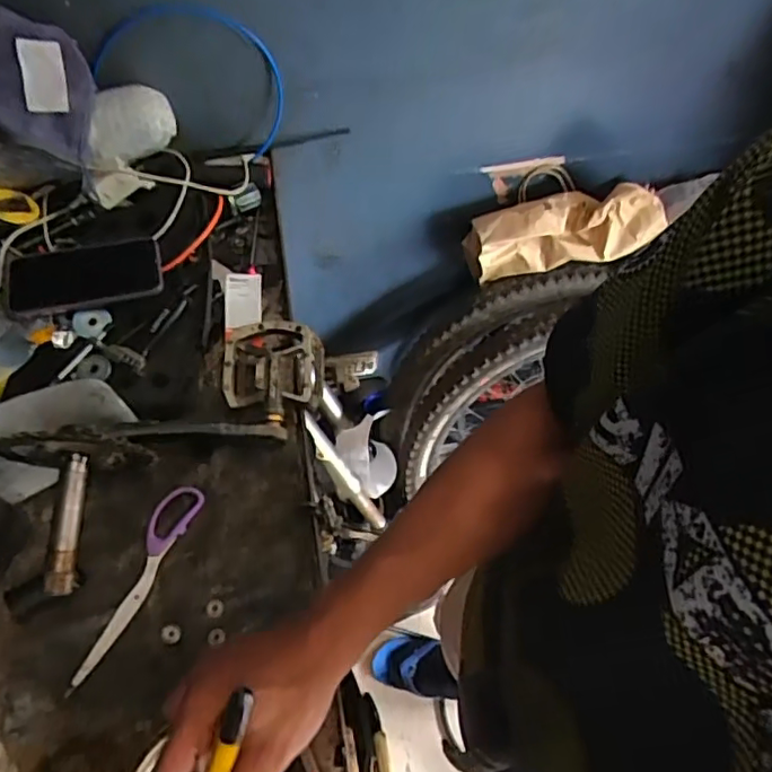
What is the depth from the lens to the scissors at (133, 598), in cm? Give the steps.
Edge pixels: (192, 487), (65, 694)
Actual span parallel to the image plane ~ 22.1 cm
Apparent span = sqrt((192 - 65)**2 + (694 - 487)**2) = 243 px
Focal length ~ 640 px
Depth = focal length * actual span / apparent span = 640 * 22.1 / 243 = 58.2 cm
